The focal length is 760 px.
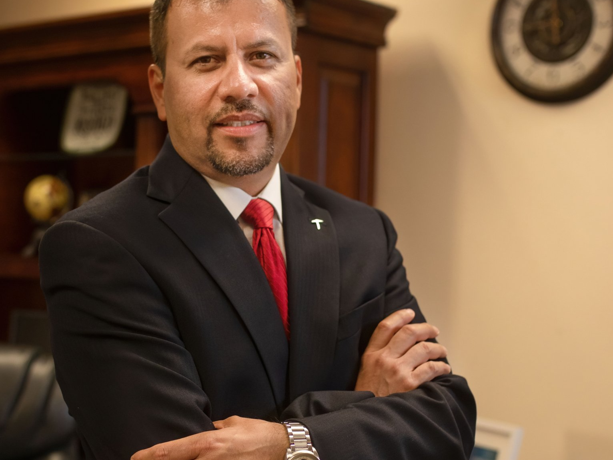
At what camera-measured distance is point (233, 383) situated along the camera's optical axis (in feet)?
4.00

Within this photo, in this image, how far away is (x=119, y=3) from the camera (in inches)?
137

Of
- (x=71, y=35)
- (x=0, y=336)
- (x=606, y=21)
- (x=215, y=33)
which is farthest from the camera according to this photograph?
(x=0, y=336)

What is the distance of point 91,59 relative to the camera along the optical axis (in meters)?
2.94

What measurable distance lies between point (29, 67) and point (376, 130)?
1.46 m

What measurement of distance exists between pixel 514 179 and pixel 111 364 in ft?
5.81

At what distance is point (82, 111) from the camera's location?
3258 mm

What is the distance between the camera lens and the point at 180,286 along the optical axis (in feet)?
3.97

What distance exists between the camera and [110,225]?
1.21m

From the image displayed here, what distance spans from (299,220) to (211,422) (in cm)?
44

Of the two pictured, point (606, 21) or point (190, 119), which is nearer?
point (190, 119)

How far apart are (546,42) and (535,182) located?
0.45m

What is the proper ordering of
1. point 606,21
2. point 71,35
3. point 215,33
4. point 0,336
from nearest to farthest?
1. point 215,33
2. point 606,21
3. point 71,35
4. point 0,336

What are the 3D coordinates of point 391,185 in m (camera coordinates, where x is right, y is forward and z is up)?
(0.31, 2.84, 0.17)

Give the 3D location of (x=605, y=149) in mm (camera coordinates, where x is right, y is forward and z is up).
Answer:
(923, 2390, 248)

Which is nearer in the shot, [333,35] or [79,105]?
[333,35]

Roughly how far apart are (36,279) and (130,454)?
2422mm

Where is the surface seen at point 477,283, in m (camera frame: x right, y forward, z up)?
(0.59, 2.64, -0.19)

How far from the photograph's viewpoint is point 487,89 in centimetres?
262

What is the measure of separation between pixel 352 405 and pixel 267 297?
0.73ft

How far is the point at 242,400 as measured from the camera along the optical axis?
1.23 m

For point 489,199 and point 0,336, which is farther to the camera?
point 0,336

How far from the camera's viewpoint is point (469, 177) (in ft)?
8.71
